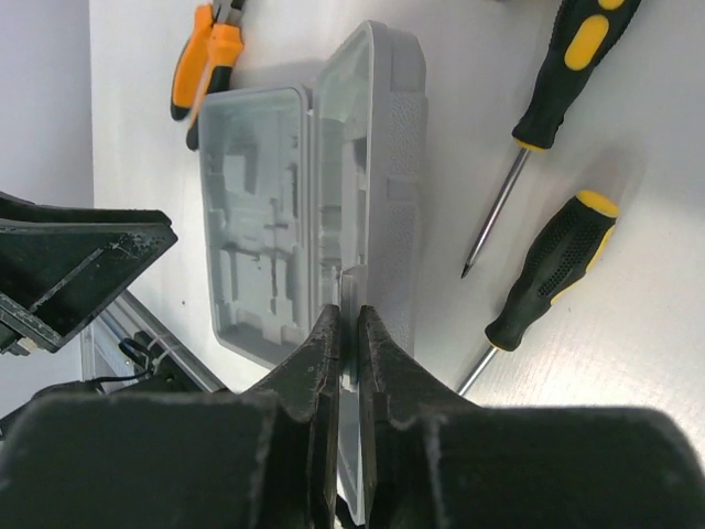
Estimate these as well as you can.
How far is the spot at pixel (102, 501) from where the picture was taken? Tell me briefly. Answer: Maybe 30 mm.
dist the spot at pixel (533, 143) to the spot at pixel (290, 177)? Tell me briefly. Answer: ~157 mm
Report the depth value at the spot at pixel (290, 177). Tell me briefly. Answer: Somewhere near 286 mm.
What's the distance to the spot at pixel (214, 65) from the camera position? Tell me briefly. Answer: Roughly 315 mm from the viewpoint.
